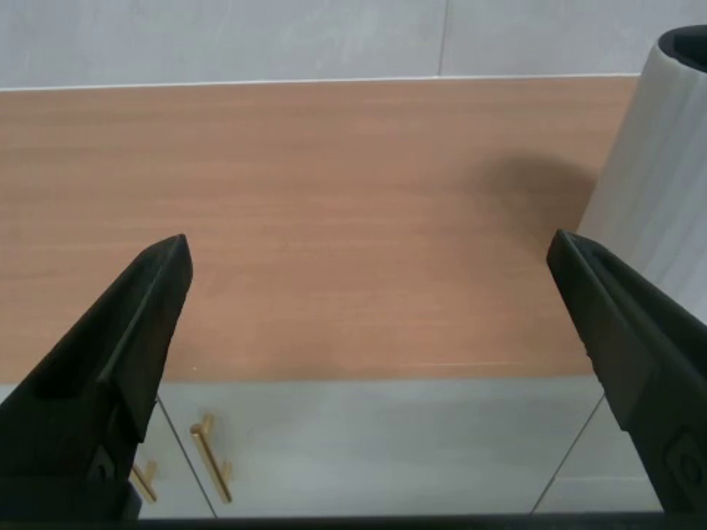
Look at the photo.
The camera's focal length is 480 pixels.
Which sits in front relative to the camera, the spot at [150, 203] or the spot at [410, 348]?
The spot at [410, 348] is closer to the camera.
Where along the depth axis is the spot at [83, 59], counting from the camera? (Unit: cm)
I'd estimate 77.0 cm.
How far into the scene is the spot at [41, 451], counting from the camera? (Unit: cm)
It's 6.6 cm away.
